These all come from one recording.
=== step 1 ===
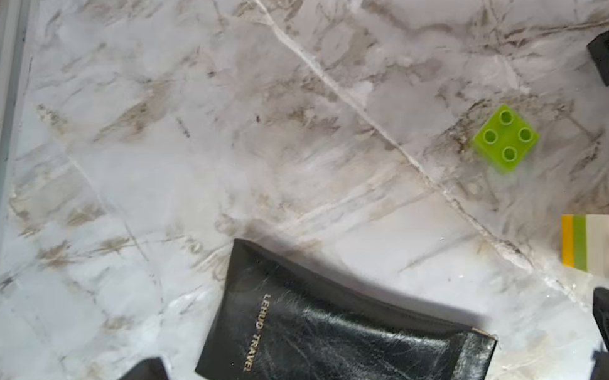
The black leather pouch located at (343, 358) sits 27.4 cm from the camera.
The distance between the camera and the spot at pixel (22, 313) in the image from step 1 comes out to 34.3 cm.
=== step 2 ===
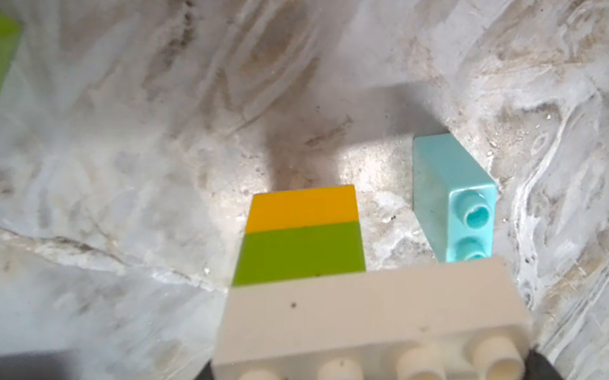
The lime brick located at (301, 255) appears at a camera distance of 10.8 cm.
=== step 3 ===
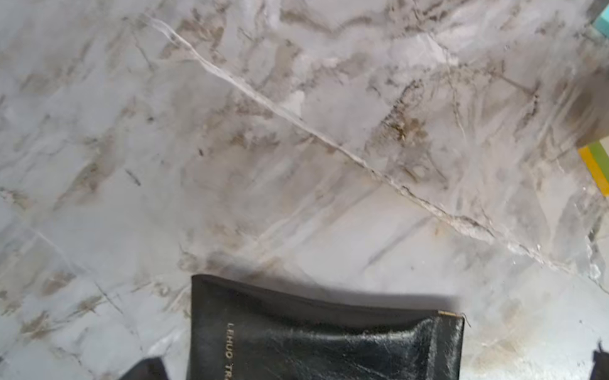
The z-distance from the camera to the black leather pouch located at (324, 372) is 27.8 cm.
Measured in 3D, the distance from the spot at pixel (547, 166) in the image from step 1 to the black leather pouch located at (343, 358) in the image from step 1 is 17.9 cm.
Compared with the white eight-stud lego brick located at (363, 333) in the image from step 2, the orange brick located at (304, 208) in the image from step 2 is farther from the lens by 3.8 cm.
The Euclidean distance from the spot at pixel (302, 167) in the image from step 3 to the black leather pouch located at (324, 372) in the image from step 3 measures 12.5 cm.
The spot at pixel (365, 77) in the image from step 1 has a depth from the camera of 29.7 cm.
